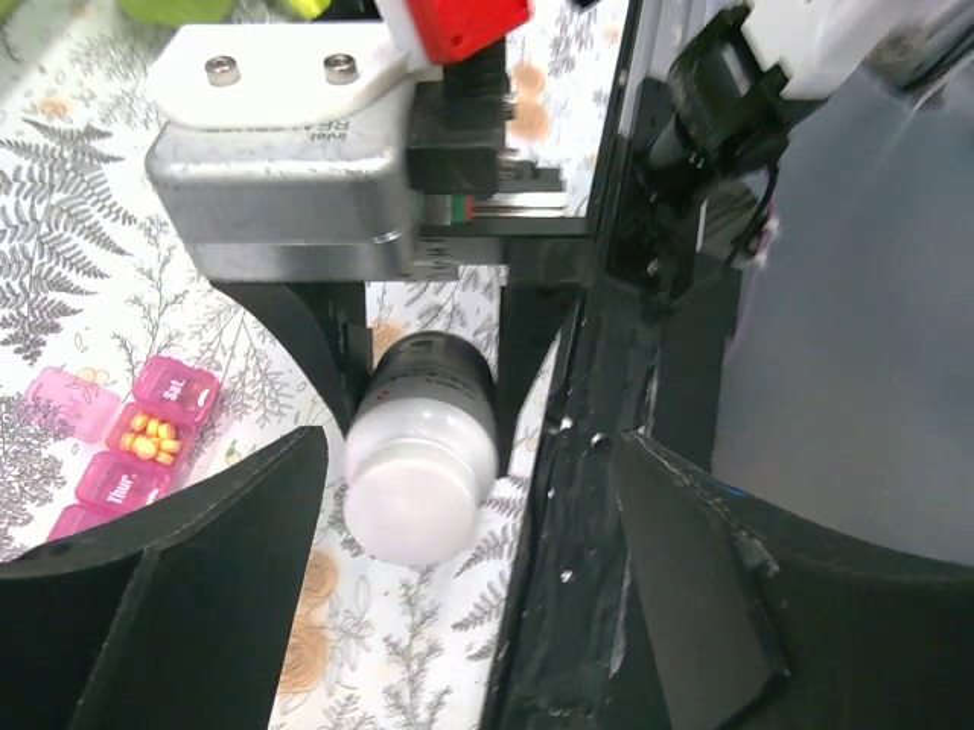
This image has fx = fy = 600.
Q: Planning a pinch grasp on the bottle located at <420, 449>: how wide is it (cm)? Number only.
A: 4.7
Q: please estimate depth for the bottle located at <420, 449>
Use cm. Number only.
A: 16.9
